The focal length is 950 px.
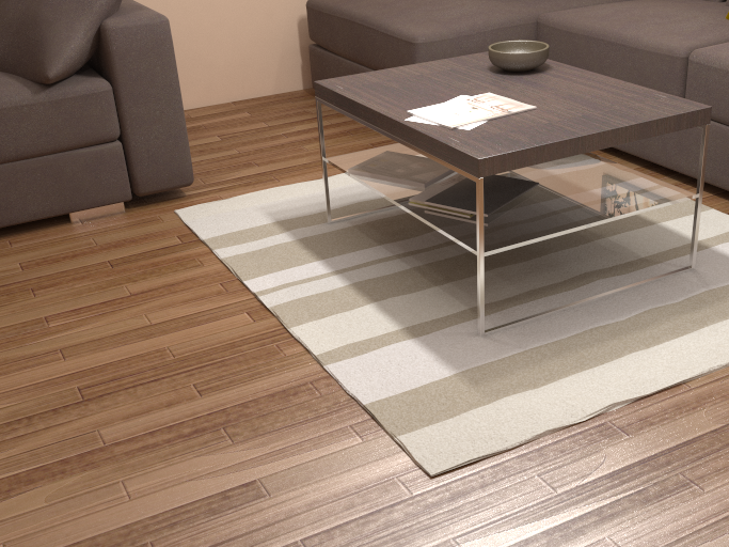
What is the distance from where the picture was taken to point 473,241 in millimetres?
2804

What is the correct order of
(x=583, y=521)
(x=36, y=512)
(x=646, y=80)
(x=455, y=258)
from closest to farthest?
1. (x=583, y=521)
2. (x=36, y=512)
3. (x=455, y=258)
4. (x=646, y=80)

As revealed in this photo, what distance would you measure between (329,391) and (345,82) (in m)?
1.31

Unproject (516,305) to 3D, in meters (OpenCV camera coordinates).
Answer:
(0.48, 0.10, 2.98)

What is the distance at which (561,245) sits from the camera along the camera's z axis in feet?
11.1

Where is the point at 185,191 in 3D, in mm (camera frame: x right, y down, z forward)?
(-778, -353, 4184)

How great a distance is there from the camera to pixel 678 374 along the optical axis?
2.55m

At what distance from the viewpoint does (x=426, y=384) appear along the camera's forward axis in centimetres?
259

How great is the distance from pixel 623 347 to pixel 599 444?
0.48m

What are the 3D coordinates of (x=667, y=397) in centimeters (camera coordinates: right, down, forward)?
(80, 33, 246)

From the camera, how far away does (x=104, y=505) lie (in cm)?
222

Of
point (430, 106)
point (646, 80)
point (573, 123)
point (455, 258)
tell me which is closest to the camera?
point (573, 123)

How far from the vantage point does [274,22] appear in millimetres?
5496

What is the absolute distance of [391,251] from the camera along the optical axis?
3436 millimetres

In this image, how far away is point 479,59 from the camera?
12.0ft

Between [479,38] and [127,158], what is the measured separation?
1685mm

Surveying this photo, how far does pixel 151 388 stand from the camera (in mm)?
2689

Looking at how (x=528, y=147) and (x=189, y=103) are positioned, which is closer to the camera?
(x=528, y=147)

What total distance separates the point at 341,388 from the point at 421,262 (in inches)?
33.1

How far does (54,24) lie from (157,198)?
2.65 ft

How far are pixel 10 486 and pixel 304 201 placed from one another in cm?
194

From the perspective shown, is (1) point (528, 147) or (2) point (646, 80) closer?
(1) point (528, 147)

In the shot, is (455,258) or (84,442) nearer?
(84,442)
